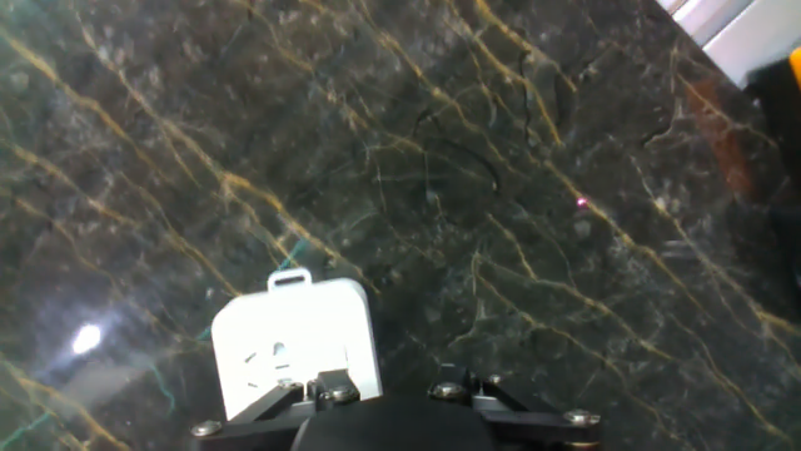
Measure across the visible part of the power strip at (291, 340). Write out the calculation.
Actual size ≈ 7.2 cm
Opposite edges: (215, 354), (370, 326)
Size in pixels = √((370 - 215)² + (354 - 326)²) = 158 px
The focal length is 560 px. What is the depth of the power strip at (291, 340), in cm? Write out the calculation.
Depth = focal length · actual size / size in pixels = 560 · 7.2 / 158 = 25.5 cm
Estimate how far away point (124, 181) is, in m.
0.280
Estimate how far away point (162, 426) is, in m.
0.288
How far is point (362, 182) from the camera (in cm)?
28.4
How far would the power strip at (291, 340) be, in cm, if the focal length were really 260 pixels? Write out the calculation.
Depth = focal length · actual size / size in pixels = 260 · 7.2 / 158 = 11.8 cm
